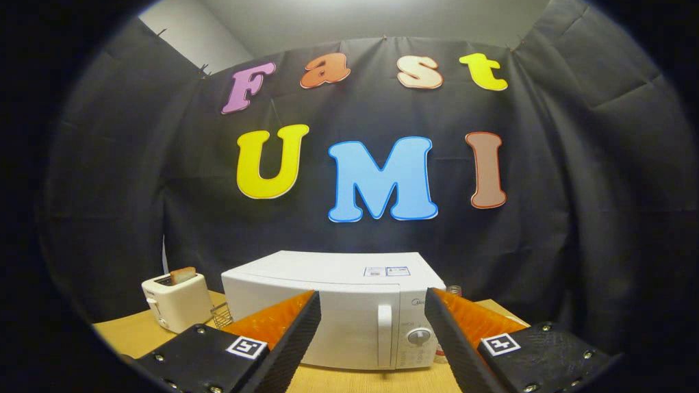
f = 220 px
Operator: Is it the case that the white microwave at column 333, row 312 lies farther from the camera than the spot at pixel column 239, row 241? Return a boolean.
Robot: false
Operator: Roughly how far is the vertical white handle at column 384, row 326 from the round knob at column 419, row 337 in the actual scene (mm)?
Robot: 74 millimetres
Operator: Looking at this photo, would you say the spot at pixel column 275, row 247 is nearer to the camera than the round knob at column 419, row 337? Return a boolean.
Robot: false
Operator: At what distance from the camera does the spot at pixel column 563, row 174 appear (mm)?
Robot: 537 millimetres
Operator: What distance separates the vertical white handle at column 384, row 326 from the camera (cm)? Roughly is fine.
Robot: 27 centimetres
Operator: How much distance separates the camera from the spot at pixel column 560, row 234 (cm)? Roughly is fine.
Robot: 52 centimetres
